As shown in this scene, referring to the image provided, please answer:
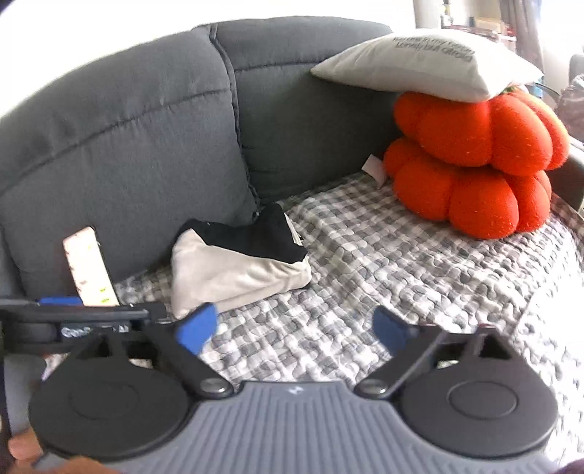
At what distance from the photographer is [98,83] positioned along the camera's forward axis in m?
0.34

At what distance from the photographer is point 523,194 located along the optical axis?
12.86 inches

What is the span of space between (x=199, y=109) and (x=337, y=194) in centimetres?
30.4

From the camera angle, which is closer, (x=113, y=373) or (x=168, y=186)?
(x=113, y=373)

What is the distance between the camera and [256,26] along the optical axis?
0.46 meters

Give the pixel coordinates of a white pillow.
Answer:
(427, 66)

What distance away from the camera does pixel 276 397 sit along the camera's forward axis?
0.05 metres

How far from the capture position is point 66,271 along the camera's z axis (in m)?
0.33

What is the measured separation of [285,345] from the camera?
0.30 meters

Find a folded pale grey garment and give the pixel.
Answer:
[234, 277]

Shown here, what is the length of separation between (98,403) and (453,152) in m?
0.46

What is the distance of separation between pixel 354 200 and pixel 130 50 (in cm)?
54.9

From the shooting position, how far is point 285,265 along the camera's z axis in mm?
366

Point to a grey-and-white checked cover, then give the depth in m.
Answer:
(402, 263), 0.366 m

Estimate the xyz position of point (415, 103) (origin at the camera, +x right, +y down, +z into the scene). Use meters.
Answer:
(0.210, -0.239, 0.390)

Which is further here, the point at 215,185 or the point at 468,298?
the point at 215,185

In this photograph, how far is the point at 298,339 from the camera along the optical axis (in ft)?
1.00

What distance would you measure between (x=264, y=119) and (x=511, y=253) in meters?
0.50

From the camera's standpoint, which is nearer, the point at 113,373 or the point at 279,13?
the point at 113,373

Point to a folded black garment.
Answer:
(256, 241)

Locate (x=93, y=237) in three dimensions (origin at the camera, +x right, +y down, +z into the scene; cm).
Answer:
(-31.9, -0.8, 34.9)
